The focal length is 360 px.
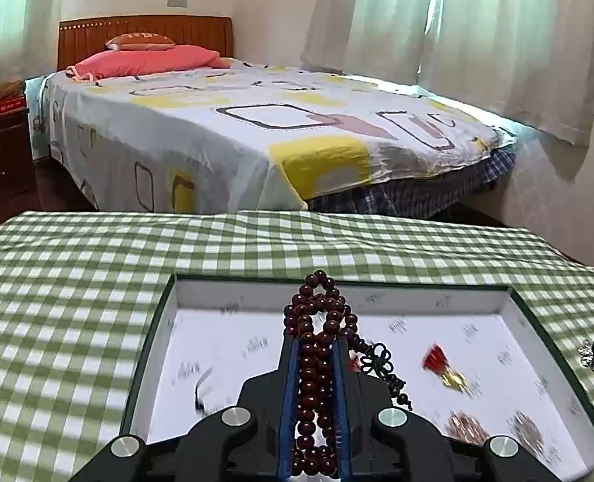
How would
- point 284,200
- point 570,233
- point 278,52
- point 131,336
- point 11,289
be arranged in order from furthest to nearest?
point 278,52 → point 570,233 → point 284,200 → point 11,289 → point 131,336

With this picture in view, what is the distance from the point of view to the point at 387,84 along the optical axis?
176.8cm

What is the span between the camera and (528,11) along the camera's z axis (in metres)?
1.098

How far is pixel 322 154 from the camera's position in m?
0.554

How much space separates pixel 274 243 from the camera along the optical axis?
0.414m

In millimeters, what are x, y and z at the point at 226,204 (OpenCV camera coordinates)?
(-114, -60, 572)

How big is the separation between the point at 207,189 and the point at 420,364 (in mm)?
460

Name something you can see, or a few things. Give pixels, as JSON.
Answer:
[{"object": "dark red bead bracelet", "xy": [315, 350]}]

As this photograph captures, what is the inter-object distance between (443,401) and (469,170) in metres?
1.067

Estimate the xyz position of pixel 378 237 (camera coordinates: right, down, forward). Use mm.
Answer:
(114, -5, 492)

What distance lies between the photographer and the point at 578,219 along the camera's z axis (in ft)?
4.314

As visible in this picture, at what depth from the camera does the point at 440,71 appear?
152.7 cm

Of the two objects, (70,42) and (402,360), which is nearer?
(402,360)

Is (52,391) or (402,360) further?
(402,360)

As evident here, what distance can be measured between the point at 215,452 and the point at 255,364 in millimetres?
205

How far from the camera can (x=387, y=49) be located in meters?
1.643

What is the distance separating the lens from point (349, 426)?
70mm

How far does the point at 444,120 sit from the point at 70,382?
1.338 m
